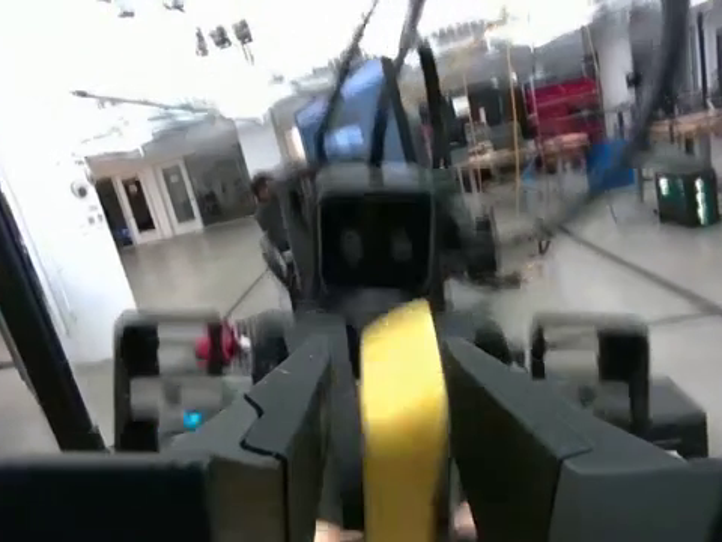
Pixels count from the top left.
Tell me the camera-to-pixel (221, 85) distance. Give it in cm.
477.8
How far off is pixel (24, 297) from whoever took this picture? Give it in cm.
52.8
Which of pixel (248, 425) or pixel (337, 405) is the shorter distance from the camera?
pixel (248, 425)
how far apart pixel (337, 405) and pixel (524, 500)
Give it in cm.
6.0
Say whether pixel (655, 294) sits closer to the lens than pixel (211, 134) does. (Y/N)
Y
